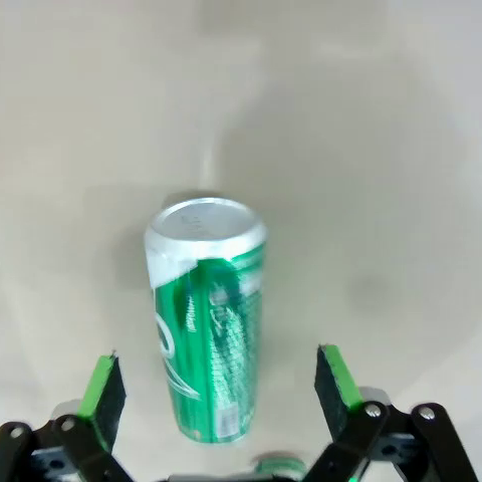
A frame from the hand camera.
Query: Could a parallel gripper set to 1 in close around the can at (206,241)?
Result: No.
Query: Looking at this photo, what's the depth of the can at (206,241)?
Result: ~13.8 cm.
